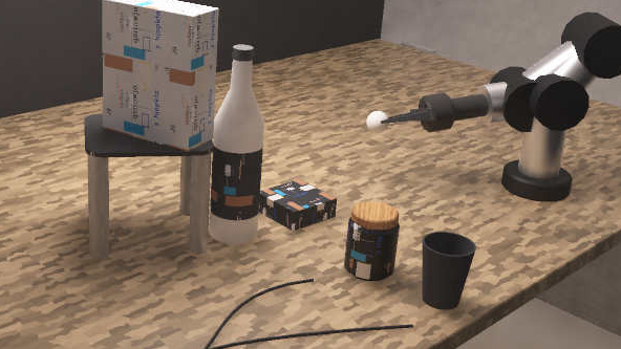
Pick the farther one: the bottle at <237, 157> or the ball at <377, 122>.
The ball.
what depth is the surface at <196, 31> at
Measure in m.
1.18 m.
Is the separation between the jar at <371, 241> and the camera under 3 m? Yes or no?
Yes.
